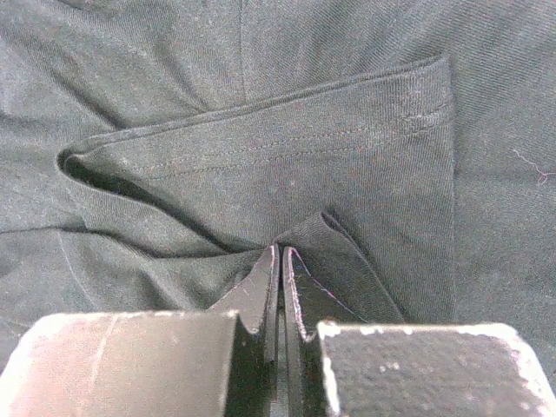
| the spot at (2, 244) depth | 19.9 centimetres |
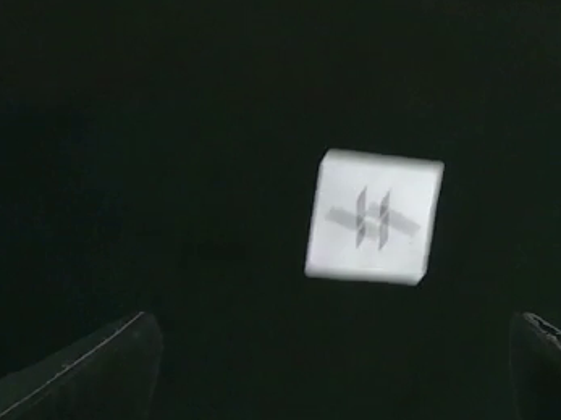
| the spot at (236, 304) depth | 25.7 centimetres |
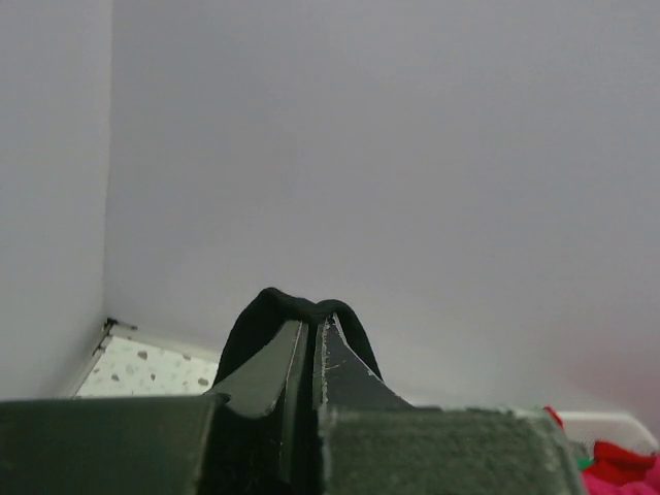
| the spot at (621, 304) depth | 68.3 centimetres |
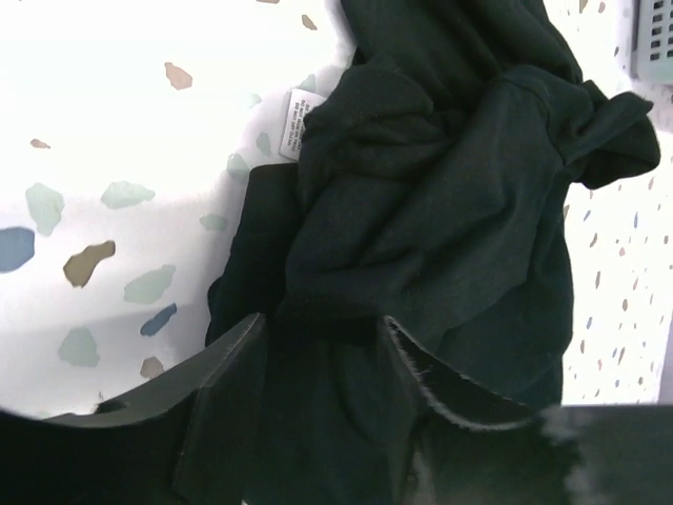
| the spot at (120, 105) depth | 14.2 centimetres |
